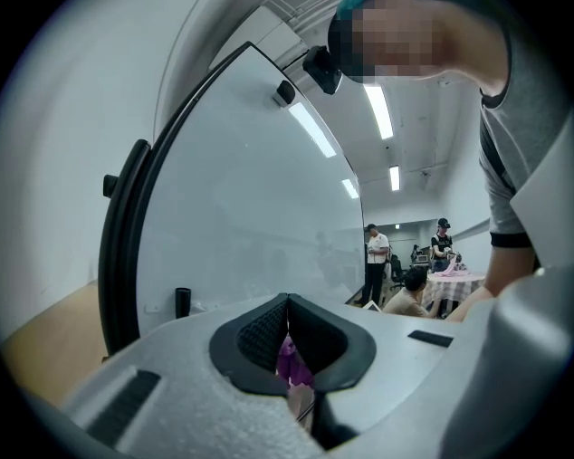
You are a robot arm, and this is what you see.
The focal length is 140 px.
If I'm looking through this camera, how far away is the spot at pixel 383,202?
A: 4.42 m
B: 7.12 m
=> A
Compute the depth of the spot at pixel 408,197 in camera coordinates.
A: 3.77 m
B: 5.50 m
=> A
How much deeper does the spot at pixel 377,193 sit in the image than the spot at pixel 313,166?
A: 4.10 m
B: 8.99 m
C: 19.71 m
D: 43.24 m
=> A
